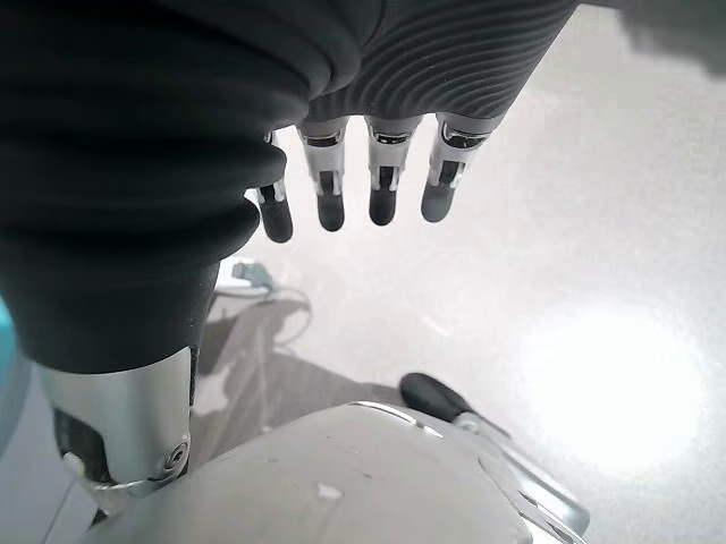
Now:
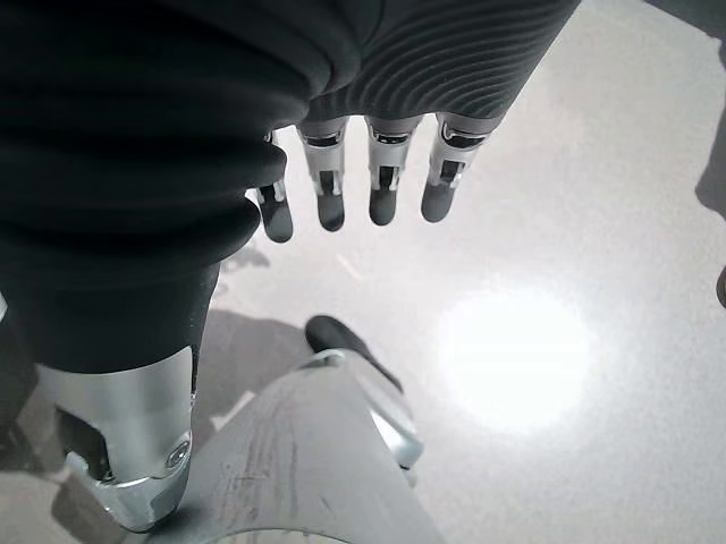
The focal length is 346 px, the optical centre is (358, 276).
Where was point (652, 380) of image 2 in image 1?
out of view
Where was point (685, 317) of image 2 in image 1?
out of view
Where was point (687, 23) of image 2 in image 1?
out of view
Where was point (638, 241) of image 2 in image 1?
out of view
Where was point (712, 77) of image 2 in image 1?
out of view
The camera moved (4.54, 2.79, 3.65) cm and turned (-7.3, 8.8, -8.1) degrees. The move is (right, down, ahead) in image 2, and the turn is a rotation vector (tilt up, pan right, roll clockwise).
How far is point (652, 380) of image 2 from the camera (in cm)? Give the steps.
Same point in image 1: out of view, so can't triangulate
Depth by eye: about 53.9 cm
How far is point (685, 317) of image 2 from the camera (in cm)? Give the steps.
Same point in image 1: out of view, so can't triangulate
Depth by eye: about 54.0 cm
